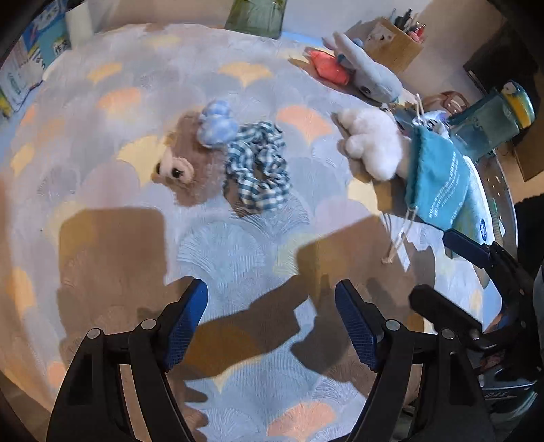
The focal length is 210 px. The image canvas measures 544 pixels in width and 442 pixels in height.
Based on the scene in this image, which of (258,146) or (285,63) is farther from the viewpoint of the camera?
(285,63)

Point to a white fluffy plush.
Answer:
[371, 142]

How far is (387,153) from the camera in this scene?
0.529 feet

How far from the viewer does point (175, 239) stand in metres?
0.127

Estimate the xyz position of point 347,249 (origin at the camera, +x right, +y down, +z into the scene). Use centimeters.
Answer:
(5.9, 2.3, 15.7)

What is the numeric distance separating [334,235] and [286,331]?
80 millimetres

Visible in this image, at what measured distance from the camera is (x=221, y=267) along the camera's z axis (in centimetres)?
13.0

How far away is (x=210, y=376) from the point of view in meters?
0.106

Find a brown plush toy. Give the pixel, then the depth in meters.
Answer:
(185, 166), 0.112 meters

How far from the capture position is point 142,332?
0.062 meters

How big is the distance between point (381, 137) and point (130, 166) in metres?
0.216

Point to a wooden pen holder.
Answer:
(394, 44)

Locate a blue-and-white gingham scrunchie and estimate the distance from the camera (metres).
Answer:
(258, 166), 0.139 metres

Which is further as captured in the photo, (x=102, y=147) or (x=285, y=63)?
(x=285, y=63)

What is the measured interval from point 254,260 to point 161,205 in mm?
75

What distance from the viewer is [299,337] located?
0.128 meters

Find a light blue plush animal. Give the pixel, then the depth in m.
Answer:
(371,76), 0.182 m

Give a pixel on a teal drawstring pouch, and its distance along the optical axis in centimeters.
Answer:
(439, 180), 15.6 centimeters

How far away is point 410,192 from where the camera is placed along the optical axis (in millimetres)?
159

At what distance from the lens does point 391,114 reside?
237 mm

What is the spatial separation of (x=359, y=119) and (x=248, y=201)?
0.144 meters

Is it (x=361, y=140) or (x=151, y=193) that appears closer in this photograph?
(x=151, y=193)

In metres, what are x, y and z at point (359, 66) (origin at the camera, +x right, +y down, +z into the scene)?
(0.099, -0.176, 0.175)
